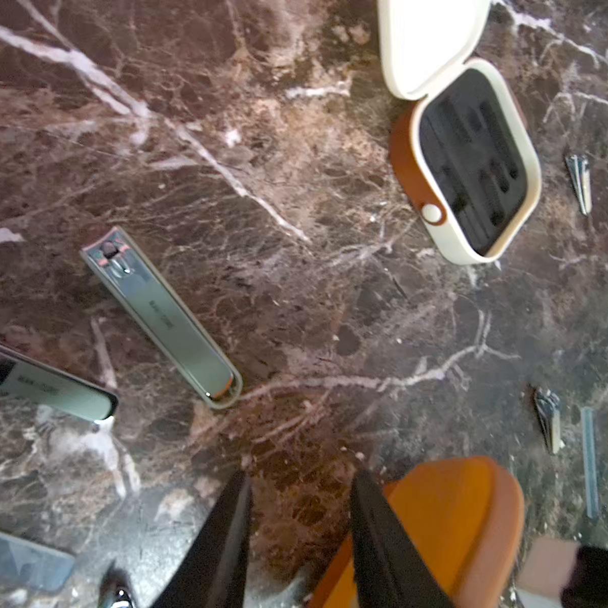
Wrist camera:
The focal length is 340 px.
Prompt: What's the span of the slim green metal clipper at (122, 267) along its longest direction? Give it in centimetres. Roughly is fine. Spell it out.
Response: Nine centimetres

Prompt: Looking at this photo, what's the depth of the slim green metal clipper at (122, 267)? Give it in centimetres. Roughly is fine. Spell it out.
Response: Thirteen centimetres

